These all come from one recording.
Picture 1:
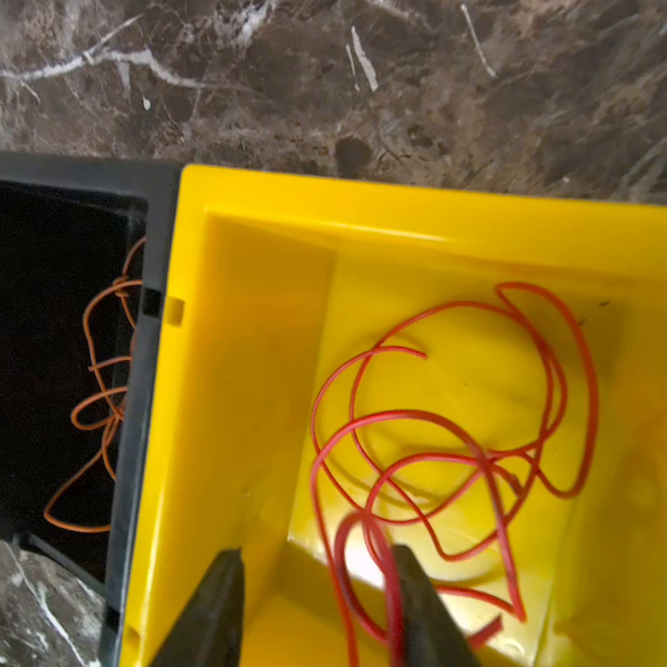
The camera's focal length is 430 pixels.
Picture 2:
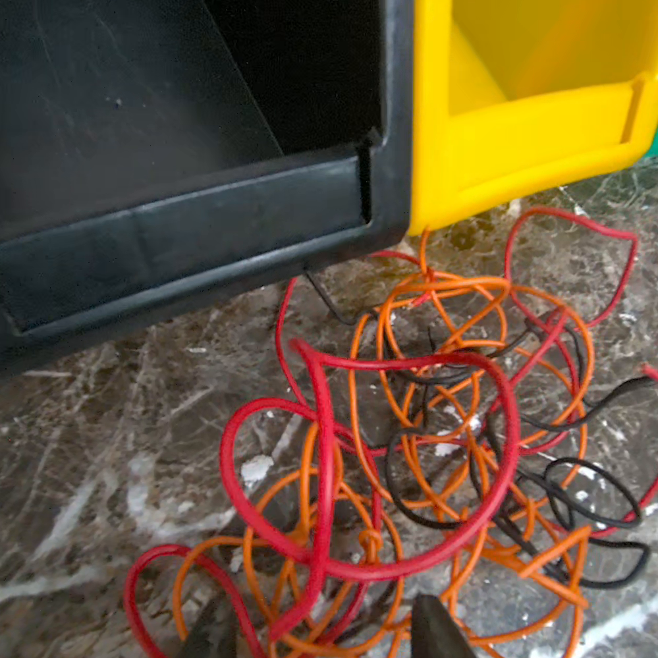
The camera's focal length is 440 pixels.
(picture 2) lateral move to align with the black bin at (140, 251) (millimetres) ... left by 40
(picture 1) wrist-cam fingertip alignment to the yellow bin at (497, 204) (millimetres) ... right by 33 / up by 72
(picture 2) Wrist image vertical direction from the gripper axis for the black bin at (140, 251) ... up
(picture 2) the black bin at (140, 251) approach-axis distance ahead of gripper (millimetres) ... 41
